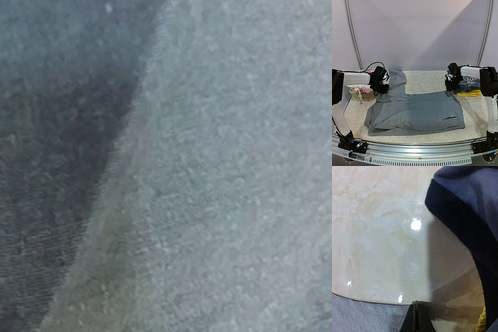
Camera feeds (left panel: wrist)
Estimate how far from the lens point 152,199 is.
14.5 cm

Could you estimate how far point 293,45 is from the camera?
14.9 cm

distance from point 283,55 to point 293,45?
0.4 cm

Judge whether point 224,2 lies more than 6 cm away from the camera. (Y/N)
Y

